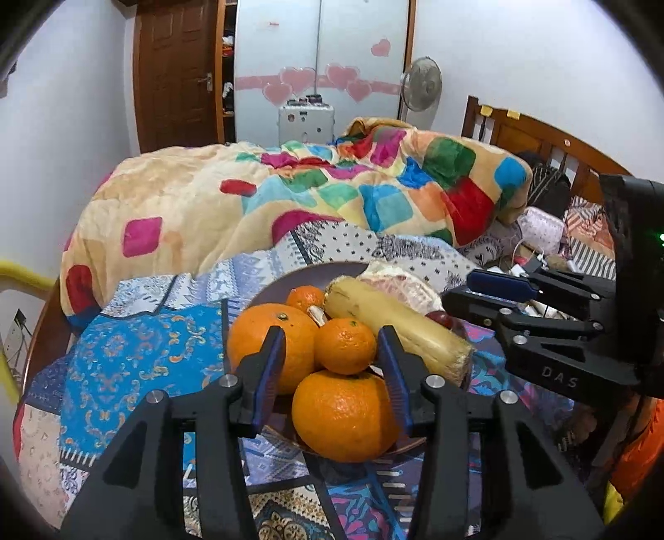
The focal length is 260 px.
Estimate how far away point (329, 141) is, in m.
1.528
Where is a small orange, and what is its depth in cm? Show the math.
Position in the image: (345, 346)
Edge pixels: (344, 375), (347, 317)
Size in the image = √((347 − 344)² + (375 − 317)²) = 58 px
True size ≈ 3.1 cm
Depth = focal length × true size ÷ size in the image = 260 × 3.1 ÷ 58 = 13.9 cm
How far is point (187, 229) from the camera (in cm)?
40.2
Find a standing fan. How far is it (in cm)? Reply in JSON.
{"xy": [421, 83], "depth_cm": 130.6}
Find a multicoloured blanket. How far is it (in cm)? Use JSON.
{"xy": [332, 195], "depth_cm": 52.8}
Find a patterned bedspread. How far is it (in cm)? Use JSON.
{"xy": [137, 357], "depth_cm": 17.7}
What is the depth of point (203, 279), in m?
0.365
